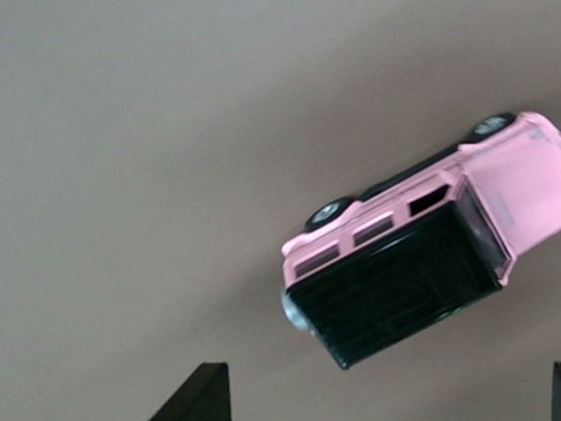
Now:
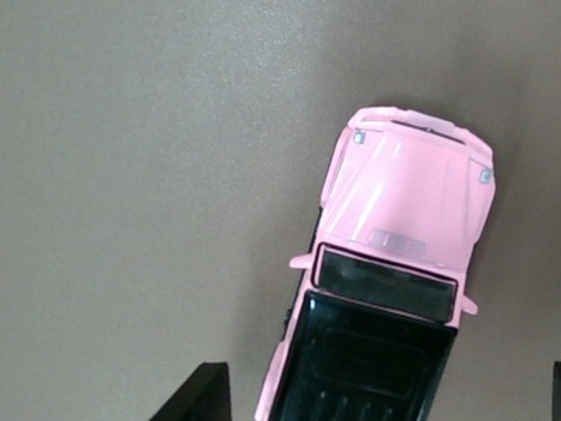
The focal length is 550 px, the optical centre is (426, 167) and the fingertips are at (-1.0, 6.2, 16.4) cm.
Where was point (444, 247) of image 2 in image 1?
[520, 234]
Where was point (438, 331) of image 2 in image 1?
[490, 280]
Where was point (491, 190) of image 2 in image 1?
out of view
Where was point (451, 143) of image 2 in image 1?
out of view
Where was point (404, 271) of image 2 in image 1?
[491, 230]
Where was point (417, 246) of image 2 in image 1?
[509, 221]
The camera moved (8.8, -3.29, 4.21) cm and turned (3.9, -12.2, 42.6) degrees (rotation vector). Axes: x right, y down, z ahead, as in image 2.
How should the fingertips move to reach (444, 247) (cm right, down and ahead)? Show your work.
Match in image 1: (520, 234)
Lens distortion: small
With the camera's turn undone = (520, 234) rotated by (-3.9, 12.2, -42.6) degrees = (674, 143)
Disparity in x = 674 - 444 = 230 px
Pixels from centre = 674 - 426 = 248 px
Depth = (focal length × move right - pixels from centre × move ahead) / disparity = (550 × 8.8 - 248 × 4.21) / 230 = (4840 - 1044.08) / 230 = 3795.92 / 230 = 16.5 cm
Right of the camera = (x - centre x) × depth / focal length = (444 - 426) × 16.5 / 550 = 0.5 cm
Down from the camera = (y - centre y) × depth / focal length = (247 - 167) × 16.5 / 550 = 2.4 cm
From the fingertips = (right, down, depth) - fingertips = (0.5, 2.4, 16.5) - (-1.0, 6.2, 16.4) = (1.5, -3.8, 0.1) cm
Between the fingers? no
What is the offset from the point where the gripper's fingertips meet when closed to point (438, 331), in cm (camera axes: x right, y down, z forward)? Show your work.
Match in image 1: (490, 280)
Lens distortion: small
With the camera's turn undone = (490, 280) rotated by (-3.9, 12.2, -42.6) degrees = (684, 202)
Disparity in x = 684 - 438 = 246 px
Pixels from centre = 684 - 426 = 258 px
Depth = (focal length × move right - pixels from centre × move ahead) / disparity = (550 × 8.8 - 258 × 4.21) / 246 = (4840 - 1086.18) / 246 = 3753.82 / 246 = 15.3 cm
Right of the camera = (x - centre x) × depth / focal length = (438 - 426) × 15.3 / 550 = 0.3 cm
Down from the camera = (y - centre y) × depth / focal length = (331 - 167) × 15.3 / 550 = 4.6 cm
From the fingertips = (right, down, depth) - fingertips = (0.3, 4.6, 15.3) - (-1.0, 6.2, 16.4) = (1.3, -1.6, -1.1) cm
Between the fingers? maybe
